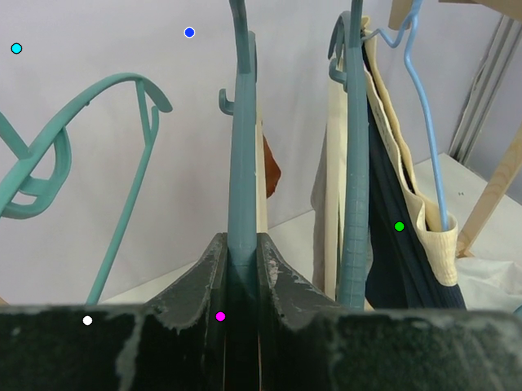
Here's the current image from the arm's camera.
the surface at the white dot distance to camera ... 33 mm
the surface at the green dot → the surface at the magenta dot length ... 164 mm
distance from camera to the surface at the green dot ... 222 mm
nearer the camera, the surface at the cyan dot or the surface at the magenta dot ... the surface at the magenta dot
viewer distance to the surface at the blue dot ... 428 mm
